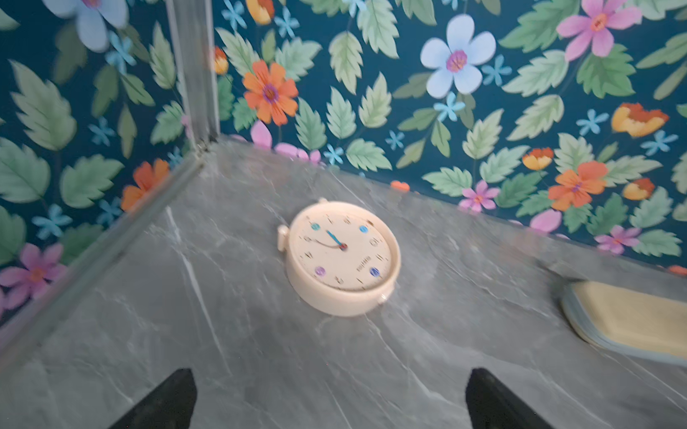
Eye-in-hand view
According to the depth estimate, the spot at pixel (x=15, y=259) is 25.0 centimeters from the camera.
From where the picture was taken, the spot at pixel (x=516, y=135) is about 42.6 centimeters away.
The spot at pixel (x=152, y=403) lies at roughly 7.2 centimeters from the camera.
